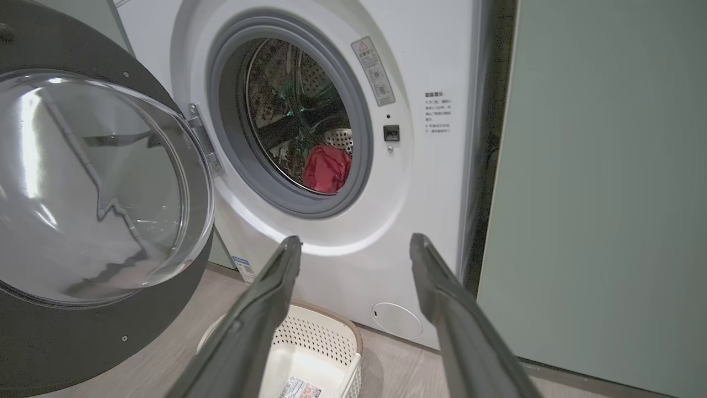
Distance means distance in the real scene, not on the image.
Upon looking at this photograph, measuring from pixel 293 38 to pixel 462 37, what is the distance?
0.688ft

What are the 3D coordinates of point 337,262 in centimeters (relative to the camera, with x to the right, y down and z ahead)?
(-2.8, 12.6, 54.2)

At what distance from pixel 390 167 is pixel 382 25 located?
0.582 feet

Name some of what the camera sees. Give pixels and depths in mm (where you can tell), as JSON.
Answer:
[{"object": "door", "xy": [83, 342]}, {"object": "washing machine", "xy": [420, 183], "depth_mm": 366}]

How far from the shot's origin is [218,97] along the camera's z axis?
474 mm

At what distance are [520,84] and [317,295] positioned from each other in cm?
57.2

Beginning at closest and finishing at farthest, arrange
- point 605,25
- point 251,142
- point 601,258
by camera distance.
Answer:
point 605,25 < point 601,258 < point 251,142

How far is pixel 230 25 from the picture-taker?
0.380 meters

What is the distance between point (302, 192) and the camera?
59.4cm

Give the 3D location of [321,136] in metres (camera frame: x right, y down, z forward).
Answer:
(-0.087, -0.183, 0.781)

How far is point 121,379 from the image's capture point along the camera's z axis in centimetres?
65.0

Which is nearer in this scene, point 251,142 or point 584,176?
point 584,176

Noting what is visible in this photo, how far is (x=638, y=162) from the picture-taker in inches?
10.15

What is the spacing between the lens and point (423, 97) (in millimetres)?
305

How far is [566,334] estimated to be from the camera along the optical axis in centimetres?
40.1

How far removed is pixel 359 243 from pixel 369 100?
25.6 cm

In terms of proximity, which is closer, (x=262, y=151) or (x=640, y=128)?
(x=640, y=128)

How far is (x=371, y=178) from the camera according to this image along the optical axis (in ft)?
1.381
